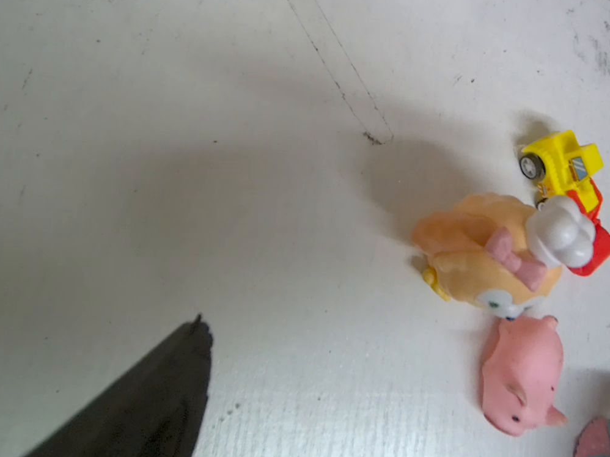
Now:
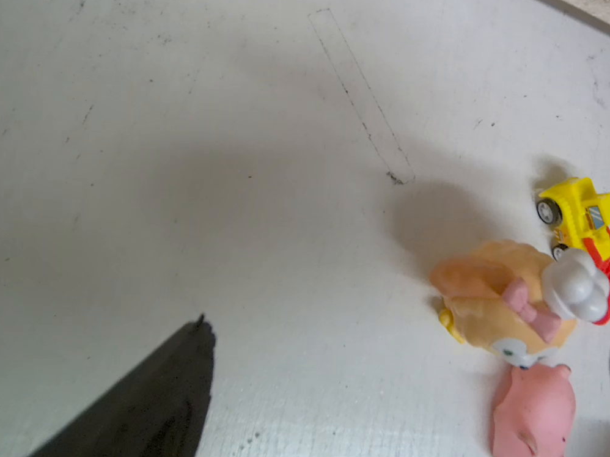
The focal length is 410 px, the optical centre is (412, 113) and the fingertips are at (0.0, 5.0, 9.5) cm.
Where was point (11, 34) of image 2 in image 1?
out of view
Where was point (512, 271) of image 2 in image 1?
[495, 221]
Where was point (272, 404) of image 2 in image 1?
[252, 373]
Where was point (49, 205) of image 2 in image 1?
out of view
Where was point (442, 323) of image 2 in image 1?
[427, 282]
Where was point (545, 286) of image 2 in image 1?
[529, 235]
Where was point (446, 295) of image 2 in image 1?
[429, 252]
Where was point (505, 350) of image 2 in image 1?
[490, 302]
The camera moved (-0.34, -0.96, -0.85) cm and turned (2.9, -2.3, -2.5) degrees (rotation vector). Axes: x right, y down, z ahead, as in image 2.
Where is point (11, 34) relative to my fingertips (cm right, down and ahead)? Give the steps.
Match in image 1: out of view, so can't triangulate
Estimated depth: about 14.7 cm
Right of the camera = (x - centre x) * depth / focal length = (11 - 412) * 14.7 / 410 = -14.4 cm
Down from the camera = (y - centre y) * depth / focal length = (34 - 113) * 14.7 / 410 = -2.8 cm
Offset = (right, down, depth) - fingertips = (-14.4, -2.8, 14.7) - (0.0, 5.0, 9.5) = (-14.4, -7.8, 5.2) cm
Between the fingers? no
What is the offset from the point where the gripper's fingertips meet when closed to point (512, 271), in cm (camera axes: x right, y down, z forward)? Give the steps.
Match in image 1: (495, 221)
Lens distortion: small, but non-square pixels can throw off triangulation
Estimated depth: about 15.3 cm
Right of the camera: about 3.7 cm
Down from the camera: about 5.5 cm
Offset = (right, down, depth) - fingertips = (3.7, 5.5, 15.3) - (0.0, 5.0, 9.5) = (3.7, 0.5, 5.8) cm
Between the fingers? no
